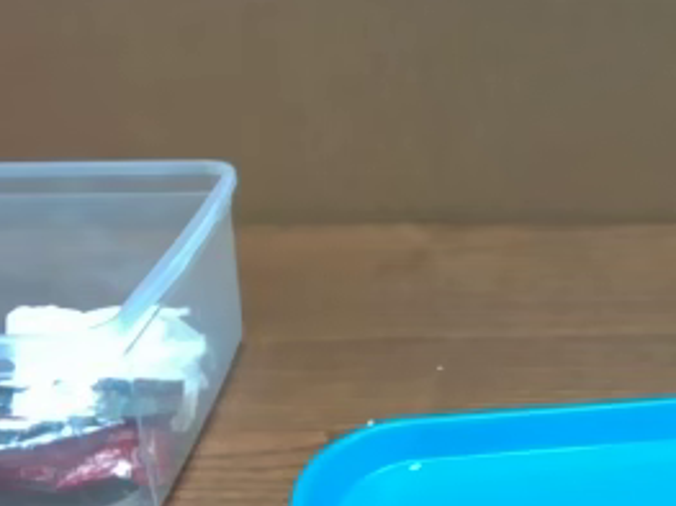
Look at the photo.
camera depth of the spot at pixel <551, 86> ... 22 inches
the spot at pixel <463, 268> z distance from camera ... 22 inches
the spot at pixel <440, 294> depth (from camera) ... 20 inches
